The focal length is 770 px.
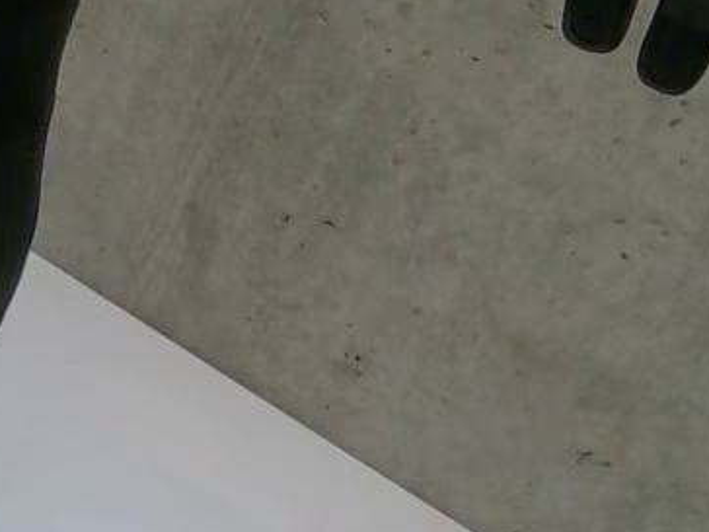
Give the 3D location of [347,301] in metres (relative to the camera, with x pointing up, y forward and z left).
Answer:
(-0.030, 0.660, 0.006)

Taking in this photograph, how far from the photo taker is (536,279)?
614 mm

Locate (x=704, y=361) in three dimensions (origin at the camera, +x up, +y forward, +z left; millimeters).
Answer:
(-73, 585, -269)

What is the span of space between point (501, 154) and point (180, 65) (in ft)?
0.96

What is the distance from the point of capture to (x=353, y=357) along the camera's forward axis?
26.12 inches

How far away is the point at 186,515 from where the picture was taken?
496 millimetres

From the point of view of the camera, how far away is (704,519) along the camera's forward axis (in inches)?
23.52

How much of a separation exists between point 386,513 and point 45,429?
0.872ft

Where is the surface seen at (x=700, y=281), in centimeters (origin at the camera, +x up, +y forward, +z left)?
(-1.2, 57.9, -26.4)

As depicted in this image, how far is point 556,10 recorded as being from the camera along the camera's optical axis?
0.59 m

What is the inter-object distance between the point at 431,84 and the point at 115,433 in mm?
358

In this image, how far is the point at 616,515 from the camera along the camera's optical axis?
61.6cm

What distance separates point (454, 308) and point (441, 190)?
99 mm

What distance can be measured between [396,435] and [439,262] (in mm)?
155

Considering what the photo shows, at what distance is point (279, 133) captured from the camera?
66.1cm

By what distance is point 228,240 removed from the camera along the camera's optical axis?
0.68 meters

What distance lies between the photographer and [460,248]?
0.63 m

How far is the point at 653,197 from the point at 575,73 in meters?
0.11
